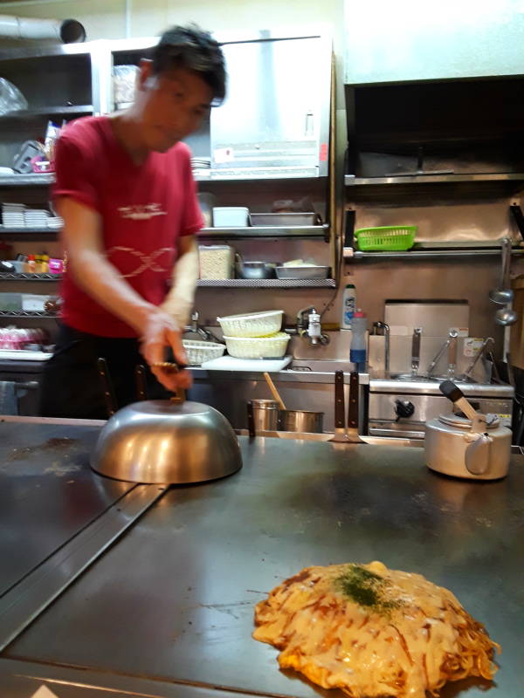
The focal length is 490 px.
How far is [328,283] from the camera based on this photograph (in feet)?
9.31

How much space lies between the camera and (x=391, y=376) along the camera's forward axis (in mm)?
2867

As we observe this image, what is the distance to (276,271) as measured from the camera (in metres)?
2.96

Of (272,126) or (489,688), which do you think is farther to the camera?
(272,126)

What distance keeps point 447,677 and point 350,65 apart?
8.52 feet

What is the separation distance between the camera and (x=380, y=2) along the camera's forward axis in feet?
8.07

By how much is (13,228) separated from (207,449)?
109 inches

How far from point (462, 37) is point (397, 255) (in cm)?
108

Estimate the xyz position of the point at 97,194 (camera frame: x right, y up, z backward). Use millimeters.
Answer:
(-452, 426, -1352)

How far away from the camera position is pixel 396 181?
2.69 metres

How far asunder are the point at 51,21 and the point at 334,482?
139 inches

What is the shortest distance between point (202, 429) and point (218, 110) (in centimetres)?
237

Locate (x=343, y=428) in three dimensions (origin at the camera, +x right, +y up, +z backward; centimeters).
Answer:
(21, -21, -129)

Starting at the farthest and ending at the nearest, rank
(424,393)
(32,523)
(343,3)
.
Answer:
(343,3)
(424,393)
(32,523)

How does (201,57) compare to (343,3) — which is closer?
(201,57)

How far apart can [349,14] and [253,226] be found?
116 cm

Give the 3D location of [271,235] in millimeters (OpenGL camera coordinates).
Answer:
(57, 705, -3041)

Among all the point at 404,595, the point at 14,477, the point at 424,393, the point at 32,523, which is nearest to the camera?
the point at 404,595

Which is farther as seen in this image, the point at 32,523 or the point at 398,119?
the point at 398,119

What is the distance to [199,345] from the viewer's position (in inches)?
116

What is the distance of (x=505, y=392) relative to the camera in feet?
7.88

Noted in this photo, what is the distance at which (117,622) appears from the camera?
0.58 m

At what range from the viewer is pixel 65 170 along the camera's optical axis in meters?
1.26
